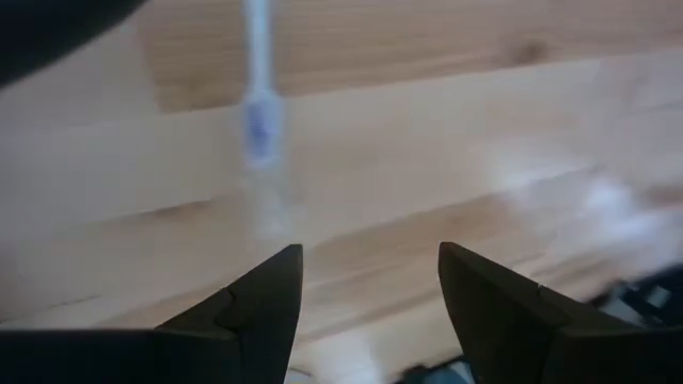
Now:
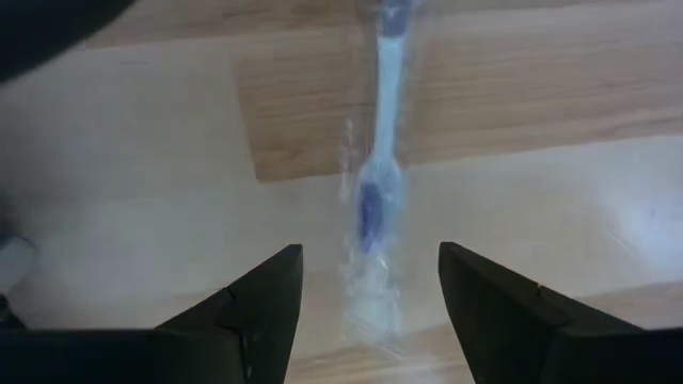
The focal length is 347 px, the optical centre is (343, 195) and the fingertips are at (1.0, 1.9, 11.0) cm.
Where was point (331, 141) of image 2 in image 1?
[219, 76]
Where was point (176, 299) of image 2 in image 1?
[102, 226]
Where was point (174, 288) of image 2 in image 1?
[98, 216]
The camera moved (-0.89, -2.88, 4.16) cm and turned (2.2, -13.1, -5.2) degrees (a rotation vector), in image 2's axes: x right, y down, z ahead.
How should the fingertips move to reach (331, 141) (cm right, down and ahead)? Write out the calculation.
Same point in image 1: (219, 76)
Lens distortion: small
Corrected for the turn = (219, 76) rotated by (-2.2, 13.1, 5.2) degrees = (314, 90)
Disparity in y = 90 − 141 = -51 px
Pixels from centre = 90 − 195 = -105 px
Depth = (focal length × move down − pixels from centre × move ahead) / disparity = (347 × (-2.88) − (-105) × 4.16) / (-51) = (-999.36 − (-436.8)) / (-51) = -562.56 / (-51) = 11.0 cm
Right of the camera = (x − centre x) × depth / focal length = (331 − 343) × 11.0 / 347 = -0.4 cm
Down from the camera = (y − centre y) × depth / focal length = (141 − 195) × 11.0 / 347 = -1.7 cm
From the fingertips = (right, down, depth) − fingertips = (-0.4, -1.7, 11.0) − (1.0, 1.9, 11.0) = (-1.4, -3.6, 0.0) cm
If I closed now, would that point be between the fingertips? no
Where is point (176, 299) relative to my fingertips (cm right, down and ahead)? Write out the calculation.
Same point in image 1: (102, 226)
Lens distortion: small
Corrected for the turn = (102, 226) rotated by (-2.2, 13.1, 5.2) degrees = (202, 219)
Disparity in y = 219 − 299 = -80 px
Pixels from centre = 219 − 195 = 24 px
Depth = (focal length × move down − pixels from centre × move ahead) / disparity = (347 × (-2.88) − 24 × 4.16) / (-80) = (-999.36 − 99.84) / (-80) = -1099.2 / (-80) = 13.7 cm
Right of the camera = (x − centre x) × depth / focal length = (176 − 343) × 13.7 / 347 = -6.6 cm
Down from the camera = (y − centre y) × depth / focal length = (299 − 195) × 13.7 / 347 = 4.1 cm
From the fingertips = (right, down, depth) − fingertips = (-6.6, 4.1, 13.7) − (1.0, 1.9, 11.0) = (-7.6, 2.2, 2.7) cm
If I closed now, would that point be between the fingertips? no
